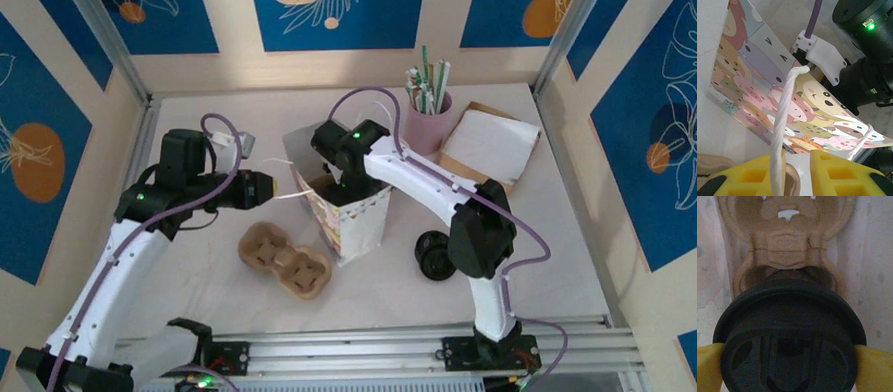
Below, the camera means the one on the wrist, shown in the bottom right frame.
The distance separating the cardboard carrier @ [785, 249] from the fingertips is three inches.
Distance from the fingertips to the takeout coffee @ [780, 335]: one inch.
